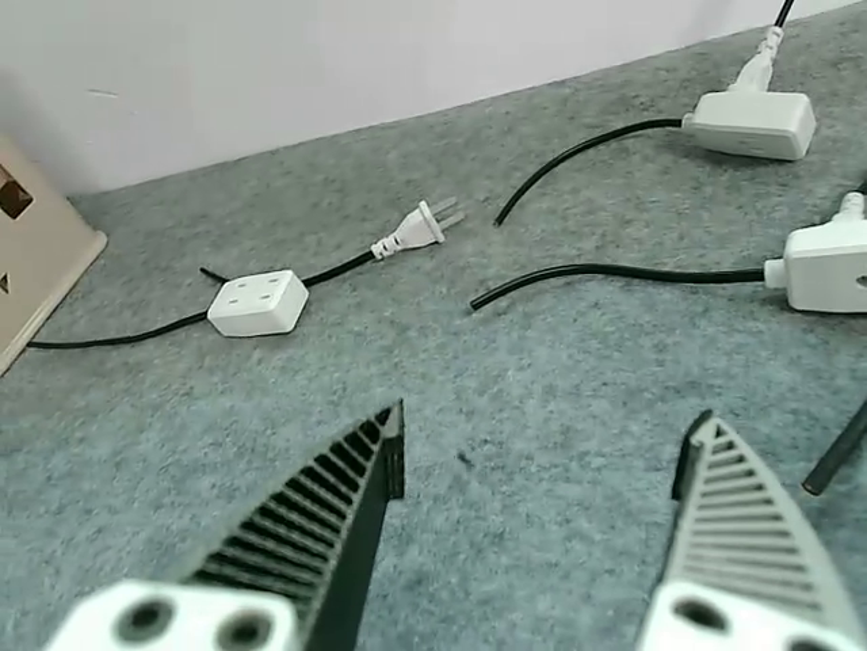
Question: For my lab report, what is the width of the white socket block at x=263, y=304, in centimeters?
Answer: 3.0 centimeters

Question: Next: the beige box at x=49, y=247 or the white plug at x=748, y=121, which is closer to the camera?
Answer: The white plug

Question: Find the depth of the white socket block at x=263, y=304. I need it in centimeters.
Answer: 29.1 centimeters

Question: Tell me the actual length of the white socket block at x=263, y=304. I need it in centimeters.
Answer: 4.7 centimeters

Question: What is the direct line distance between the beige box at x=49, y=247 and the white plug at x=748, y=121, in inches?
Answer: 16.3 inches

